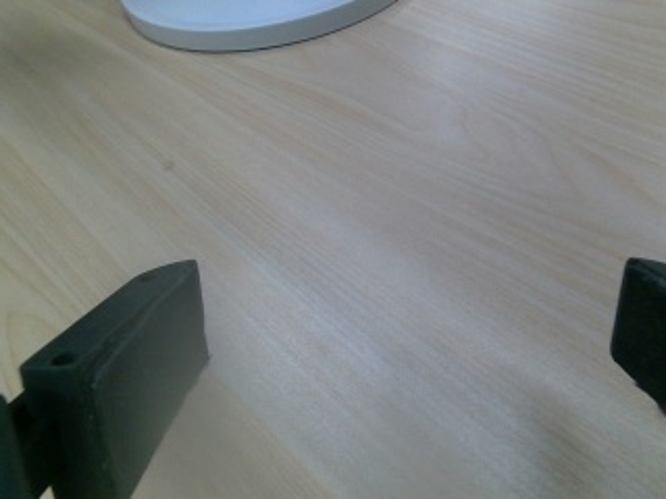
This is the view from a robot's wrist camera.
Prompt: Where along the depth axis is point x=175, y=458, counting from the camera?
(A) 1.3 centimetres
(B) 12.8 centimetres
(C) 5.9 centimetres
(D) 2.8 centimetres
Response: B

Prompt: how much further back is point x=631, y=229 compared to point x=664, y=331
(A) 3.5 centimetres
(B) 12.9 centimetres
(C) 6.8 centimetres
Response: C

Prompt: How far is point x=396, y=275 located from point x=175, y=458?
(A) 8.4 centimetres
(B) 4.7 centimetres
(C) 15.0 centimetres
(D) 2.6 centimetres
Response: A

